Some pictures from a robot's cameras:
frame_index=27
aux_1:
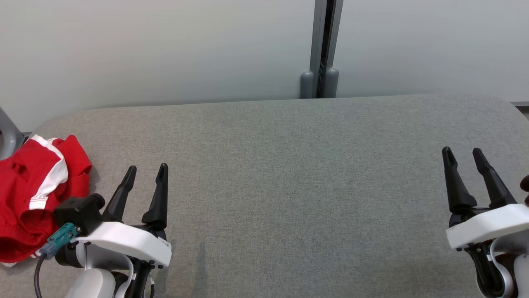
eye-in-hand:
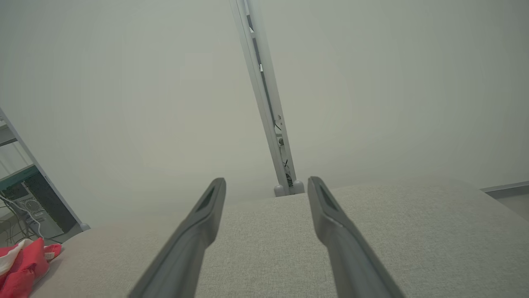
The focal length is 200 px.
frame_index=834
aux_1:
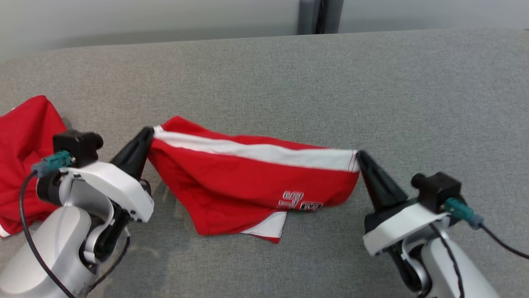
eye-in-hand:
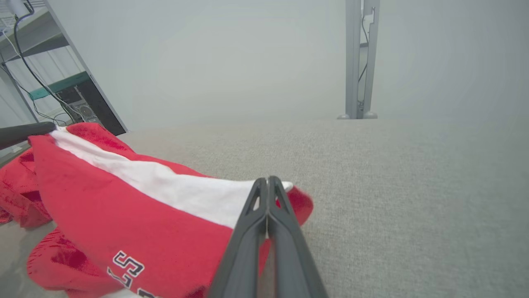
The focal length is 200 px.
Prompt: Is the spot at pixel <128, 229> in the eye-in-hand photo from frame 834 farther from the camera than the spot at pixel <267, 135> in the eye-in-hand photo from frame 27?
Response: no

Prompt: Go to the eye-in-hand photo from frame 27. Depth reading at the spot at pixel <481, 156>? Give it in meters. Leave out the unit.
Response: 0.669

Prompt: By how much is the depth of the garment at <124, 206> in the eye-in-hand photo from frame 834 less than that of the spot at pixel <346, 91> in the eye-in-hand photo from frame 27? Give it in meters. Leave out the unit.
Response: 0.480

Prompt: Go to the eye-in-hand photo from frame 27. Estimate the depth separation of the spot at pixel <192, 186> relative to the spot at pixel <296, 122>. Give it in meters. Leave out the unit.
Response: 0.128

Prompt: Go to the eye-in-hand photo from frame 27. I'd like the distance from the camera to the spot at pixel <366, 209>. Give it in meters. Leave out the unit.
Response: 0.370

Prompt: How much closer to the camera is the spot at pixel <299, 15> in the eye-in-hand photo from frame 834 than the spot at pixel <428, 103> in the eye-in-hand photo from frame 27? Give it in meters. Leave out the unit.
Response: 0.115

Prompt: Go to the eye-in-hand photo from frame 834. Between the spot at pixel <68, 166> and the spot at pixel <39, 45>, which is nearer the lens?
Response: spot at pixel <68, 166>

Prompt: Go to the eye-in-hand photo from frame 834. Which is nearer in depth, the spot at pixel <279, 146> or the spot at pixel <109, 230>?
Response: spot at pixel <109, 230>

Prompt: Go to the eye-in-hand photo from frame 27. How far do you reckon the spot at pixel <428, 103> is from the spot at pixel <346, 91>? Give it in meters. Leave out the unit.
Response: 0.262

